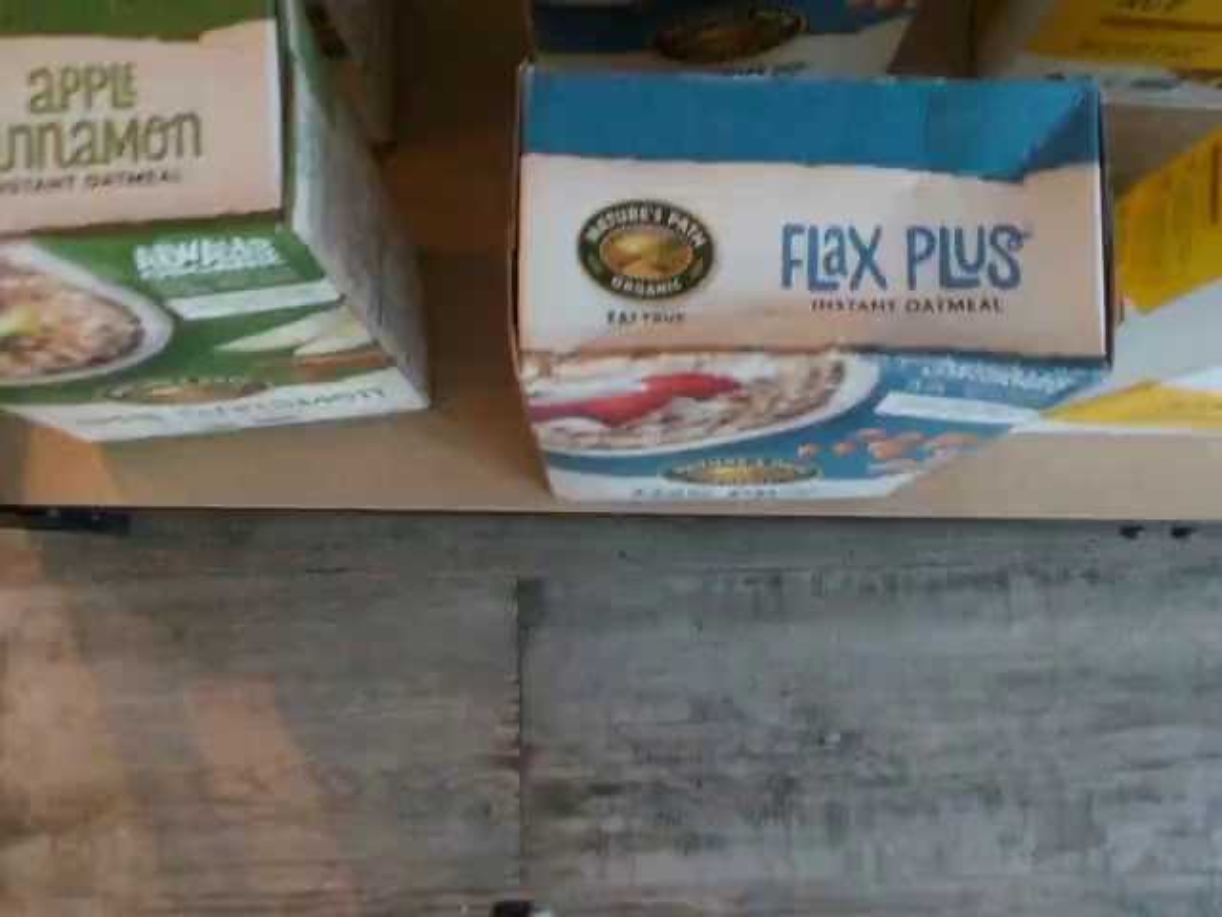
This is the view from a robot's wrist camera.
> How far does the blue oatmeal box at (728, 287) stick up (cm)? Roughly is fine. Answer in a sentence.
As it sits, the blue oatmeal box at (728, 287) is 20 centimeters tall.
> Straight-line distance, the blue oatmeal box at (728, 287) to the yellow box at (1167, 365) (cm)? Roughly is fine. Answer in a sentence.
Between the blue oatmeal box at (728, 287) and the yellow box at (1167, 365), the distance is 14 centimeters.
